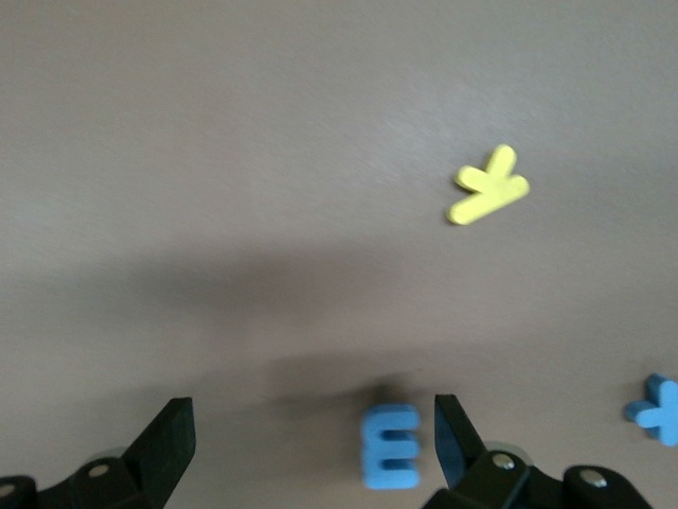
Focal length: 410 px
(1) Tell me the sideways offset of the blue plus relative to the end effector. Measure in millimetres.
Solution: right by 149
(2) How far does the hand have to reach forward to get level with the blue plus? Measure in millimetres. Digits only.
Solution: 10
